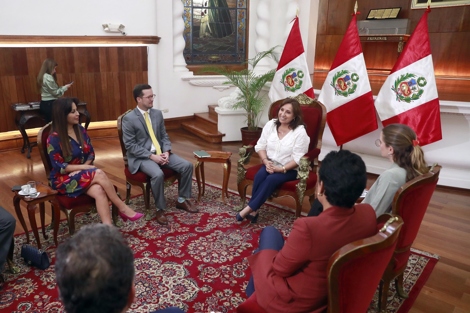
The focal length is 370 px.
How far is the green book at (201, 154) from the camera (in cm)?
410.2
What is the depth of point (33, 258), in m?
2.791
